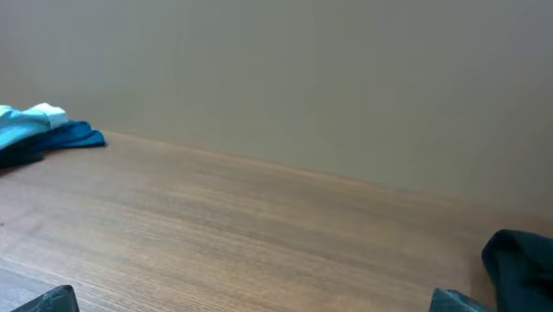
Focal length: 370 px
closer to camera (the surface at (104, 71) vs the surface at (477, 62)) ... surface at (477, 62)
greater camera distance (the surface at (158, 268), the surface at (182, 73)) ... surface at (182, 73)
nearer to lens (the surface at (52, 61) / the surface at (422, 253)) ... surface at (422, 253)
